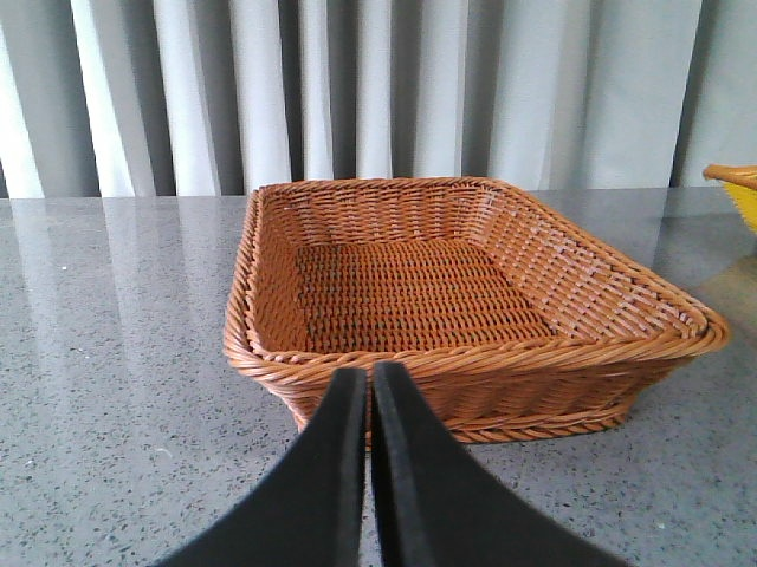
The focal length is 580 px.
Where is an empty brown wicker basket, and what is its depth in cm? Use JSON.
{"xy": [473, 354], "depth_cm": 24.5}
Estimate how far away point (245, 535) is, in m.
0.062
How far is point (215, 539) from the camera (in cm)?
6.2
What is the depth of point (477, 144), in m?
0.783
